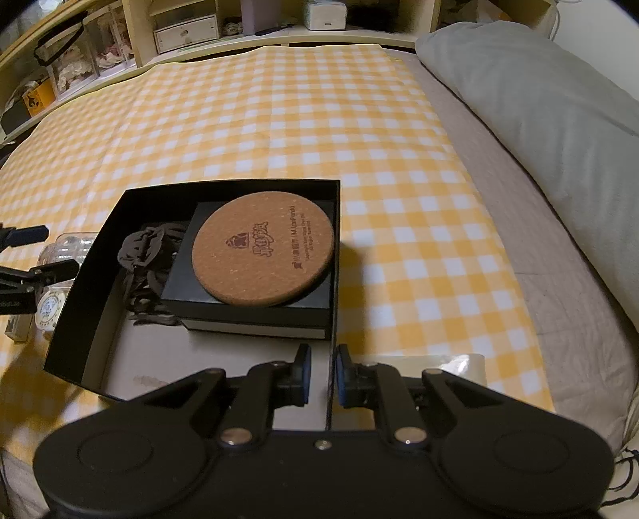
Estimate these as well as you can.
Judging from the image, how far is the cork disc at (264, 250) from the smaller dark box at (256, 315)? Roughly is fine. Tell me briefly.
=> Around 4 centimeters.
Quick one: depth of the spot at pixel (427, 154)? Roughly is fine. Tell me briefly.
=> 33 centimeters, roughly.
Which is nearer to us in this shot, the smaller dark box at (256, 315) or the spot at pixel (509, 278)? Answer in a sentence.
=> That would be the smaller dark box at (256, 315).
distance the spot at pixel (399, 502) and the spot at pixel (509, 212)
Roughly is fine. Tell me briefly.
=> Just about 35 centimeters.
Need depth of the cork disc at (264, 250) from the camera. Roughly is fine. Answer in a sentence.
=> The depth is 19 centimeters.
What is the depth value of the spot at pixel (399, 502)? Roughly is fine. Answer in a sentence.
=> The camera is 4 centimeters from the spot at pixel (399, 502).
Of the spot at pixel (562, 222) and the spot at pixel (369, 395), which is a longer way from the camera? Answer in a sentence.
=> The spot at pixel (562, 222) is further away.
